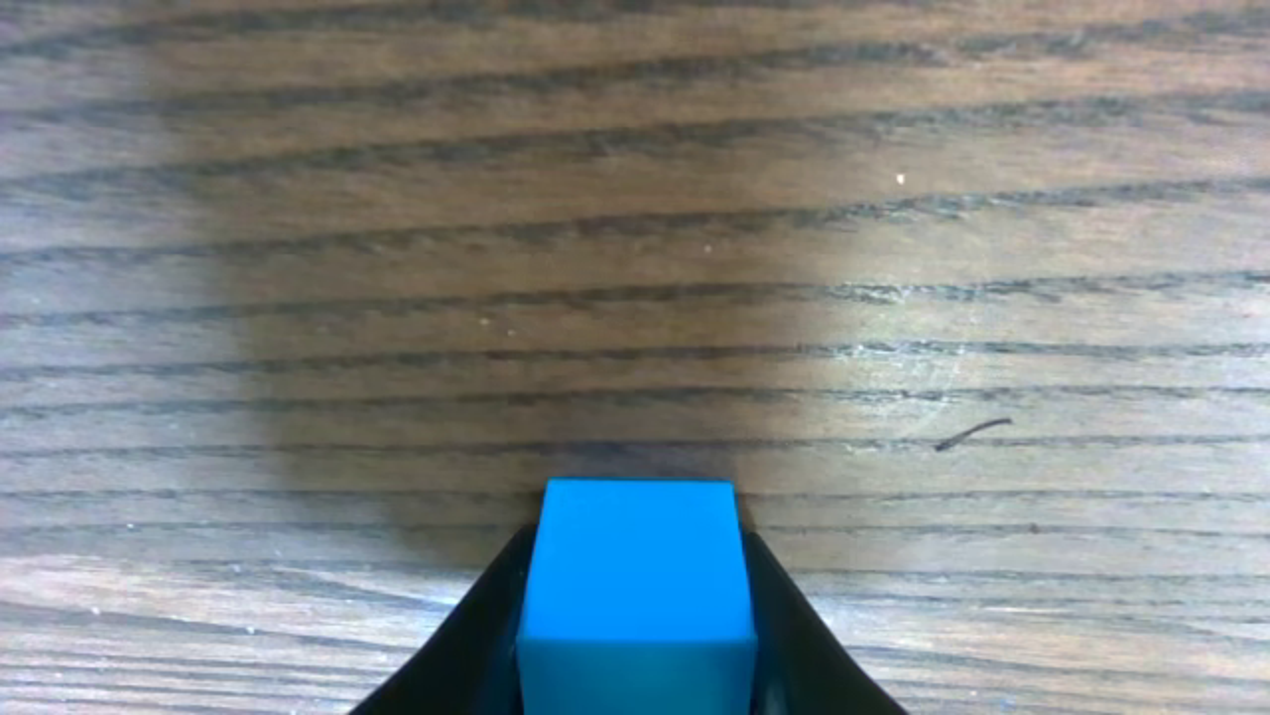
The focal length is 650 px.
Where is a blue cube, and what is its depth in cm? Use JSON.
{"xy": [637, 644], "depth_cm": 6.8}
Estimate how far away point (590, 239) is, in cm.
7.7
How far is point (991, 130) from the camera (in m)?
0.071
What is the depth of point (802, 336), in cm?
8.3
